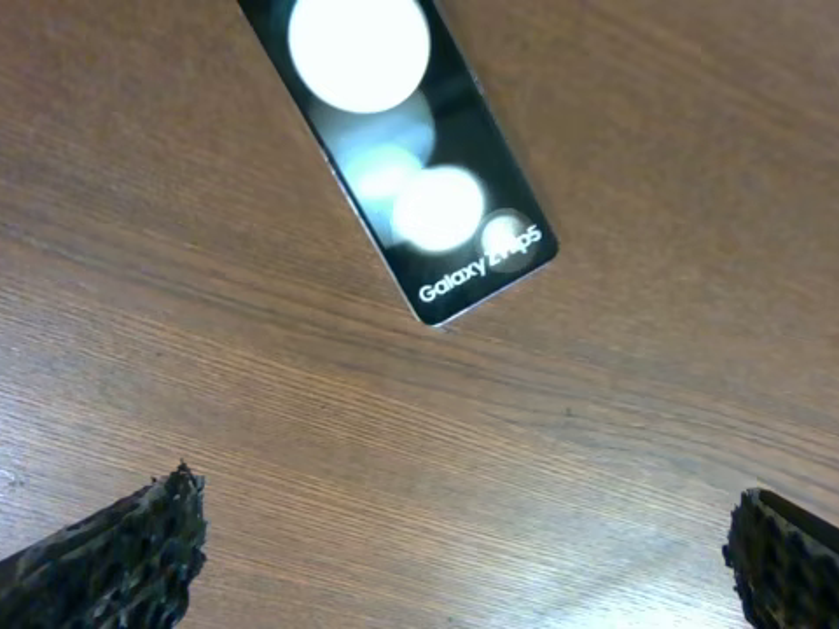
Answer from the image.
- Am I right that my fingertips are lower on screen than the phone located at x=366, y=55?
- yes
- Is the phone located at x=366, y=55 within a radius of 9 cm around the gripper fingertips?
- no
